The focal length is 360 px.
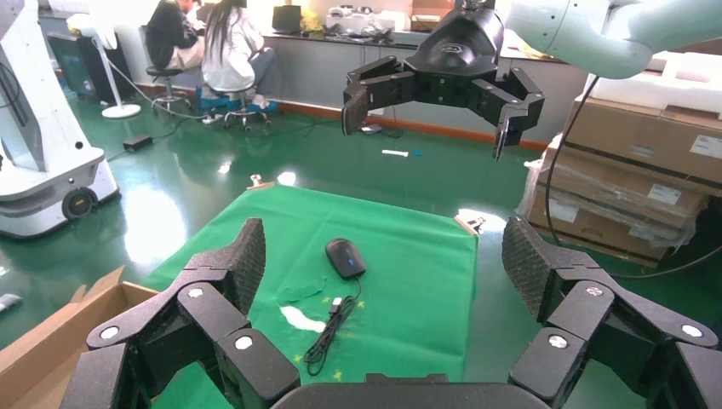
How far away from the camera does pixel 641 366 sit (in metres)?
0.096

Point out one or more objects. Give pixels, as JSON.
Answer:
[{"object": "mouse", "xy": [346, 256]}]
